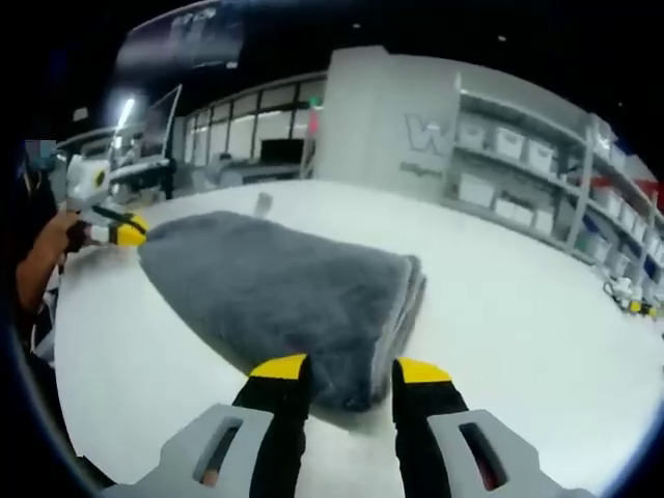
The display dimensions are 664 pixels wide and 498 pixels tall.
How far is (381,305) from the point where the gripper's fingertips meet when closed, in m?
0.032

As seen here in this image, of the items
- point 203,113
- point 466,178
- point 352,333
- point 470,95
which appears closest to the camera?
point 352,333

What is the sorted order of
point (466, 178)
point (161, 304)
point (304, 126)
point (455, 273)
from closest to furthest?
point (161, 304) < point (455, 273) < point (466, 178) < point (304, 126)

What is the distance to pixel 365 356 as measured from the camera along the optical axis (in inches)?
4.29

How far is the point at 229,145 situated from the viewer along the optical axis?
3985 mm

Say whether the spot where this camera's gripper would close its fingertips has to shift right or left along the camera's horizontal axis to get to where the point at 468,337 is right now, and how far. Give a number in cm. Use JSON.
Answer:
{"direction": "right", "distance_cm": 10.6}

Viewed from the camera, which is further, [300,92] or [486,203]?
[300,92]

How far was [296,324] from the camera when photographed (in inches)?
5.29

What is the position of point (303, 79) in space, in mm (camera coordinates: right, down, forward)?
(-727, -3062, 2784)

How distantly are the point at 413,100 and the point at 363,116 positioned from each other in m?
0.667

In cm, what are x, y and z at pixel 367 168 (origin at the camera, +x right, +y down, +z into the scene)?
(27.2, -113.3, 260.2)

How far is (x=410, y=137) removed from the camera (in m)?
2.274

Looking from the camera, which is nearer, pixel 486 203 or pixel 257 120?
pixel 486 203

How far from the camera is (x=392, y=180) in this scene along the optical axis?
2553 mm

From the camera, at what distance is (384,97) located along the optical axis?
217.0 cm

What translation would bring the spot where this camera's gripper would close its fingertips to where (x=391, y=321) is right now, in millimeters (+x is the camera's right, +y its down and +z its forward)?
(18, -15, 9)

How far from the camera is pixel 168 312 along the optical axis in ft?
0.488

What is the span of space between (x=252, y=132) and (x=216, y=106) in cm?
173.9

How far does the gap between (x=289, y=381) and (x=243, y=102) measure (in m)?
5.268

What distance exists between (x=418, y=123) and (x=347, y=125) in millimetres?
885

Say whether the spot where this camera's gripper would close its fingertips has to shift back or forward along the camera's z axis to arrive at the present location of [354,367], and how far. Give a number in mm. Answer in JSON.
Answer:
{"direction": "back", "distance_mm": 24}

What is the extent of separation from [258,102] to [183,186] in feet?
7.626

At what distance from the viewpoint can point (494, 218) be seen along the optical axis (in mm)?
1807

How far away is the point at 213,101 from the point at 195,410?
607.8 centimetres

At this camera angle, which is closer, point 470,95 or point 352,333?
point 352,333

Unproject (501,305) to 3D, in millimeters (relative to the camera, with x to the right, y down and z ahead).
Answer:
(205, 62, 234)

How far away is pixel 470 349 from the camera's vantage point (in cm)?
16.4
